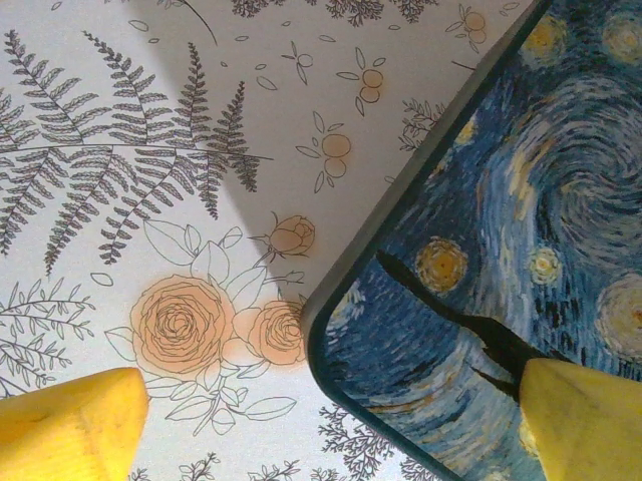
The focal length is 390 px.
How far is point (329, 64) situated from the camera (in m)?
0.18

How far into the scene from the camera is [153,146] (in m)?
0.16

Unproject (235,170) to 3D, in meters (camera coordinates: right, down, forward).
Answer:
(-0.038, -0.030, 0.166)

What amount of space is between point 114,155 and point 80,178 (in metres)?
0.02

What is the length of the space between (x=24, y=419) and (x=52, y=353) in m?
0.09

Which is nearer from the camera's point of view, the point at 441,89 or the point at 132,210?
the point at 132,210

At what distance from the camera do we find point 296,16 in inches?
7.02

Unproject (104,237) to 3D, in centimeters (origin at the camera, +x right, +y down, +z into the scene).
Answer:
(-8.9, -0.1, 15.6)

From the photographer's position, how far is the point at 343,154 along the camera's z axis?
0.568 feet

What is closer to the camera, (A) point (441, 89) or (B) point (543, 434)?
(B) point (543, 434)

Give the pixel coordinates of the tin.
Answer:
(522, 200)

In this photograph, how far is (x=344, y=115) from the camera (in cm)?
17.5

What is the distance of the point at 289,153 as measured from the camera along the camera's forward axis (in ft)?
0.56

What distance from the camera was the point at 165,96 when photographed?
0.17 metres

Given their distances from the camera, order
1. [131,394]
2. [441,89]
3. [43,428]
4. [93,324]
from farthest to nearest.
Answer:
[441,89] → [93,324] → [131,394] → [43,428]

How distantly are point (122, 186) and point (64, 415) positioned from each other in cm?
11.1

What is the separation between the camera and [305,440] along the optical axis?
6.17 inches
